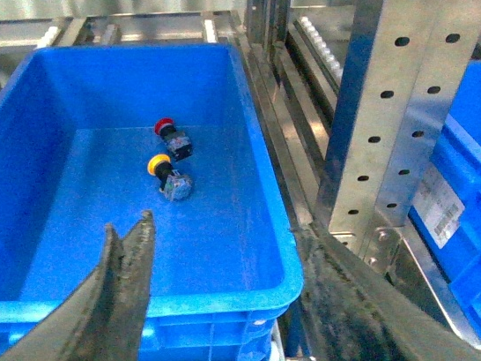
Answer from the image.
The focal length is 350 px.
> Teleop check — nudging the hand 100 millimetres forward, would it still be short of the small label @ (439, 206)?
Yep.
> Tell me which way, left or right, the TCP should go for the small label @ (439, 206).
right
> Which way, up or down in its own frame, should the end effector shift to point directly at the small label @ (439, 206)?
Down.
